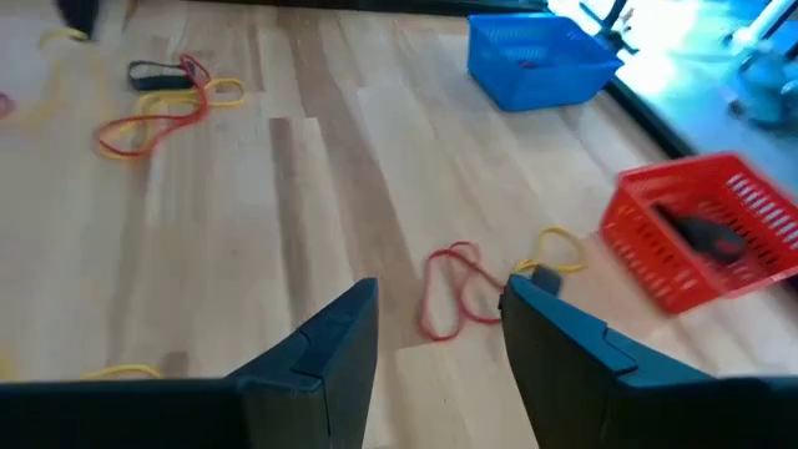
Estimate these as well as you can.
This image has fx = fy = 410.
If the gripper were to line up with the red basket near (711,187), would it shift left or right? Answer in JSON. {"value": "right"}
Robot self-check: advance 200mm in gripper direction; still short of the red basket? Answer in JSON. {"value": true}
